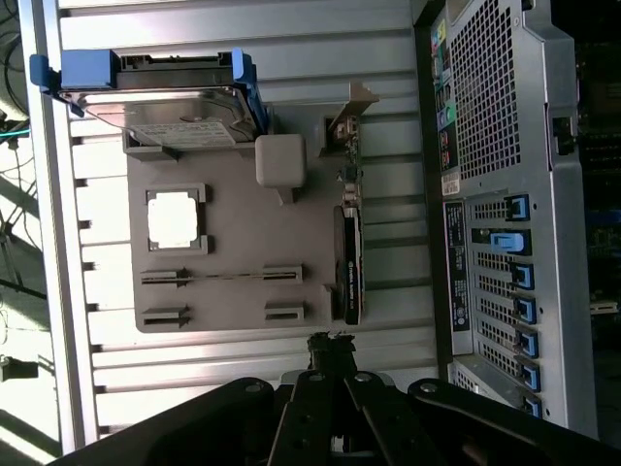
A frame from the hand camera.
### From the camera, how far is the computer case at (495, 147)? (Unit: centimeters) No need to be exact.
25 centimeters

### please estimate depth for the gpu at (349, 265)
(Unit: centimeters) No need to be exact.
29 centimeters

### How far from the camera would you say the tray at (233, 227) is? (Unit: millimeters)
358 millimeters

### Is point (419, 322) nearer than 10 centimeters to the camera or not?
no

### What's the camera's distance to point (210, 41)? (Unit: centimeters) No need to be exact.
36 centimeters

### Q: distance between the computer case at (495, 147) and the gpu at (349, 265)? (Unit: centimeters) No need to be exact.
13 centimeters

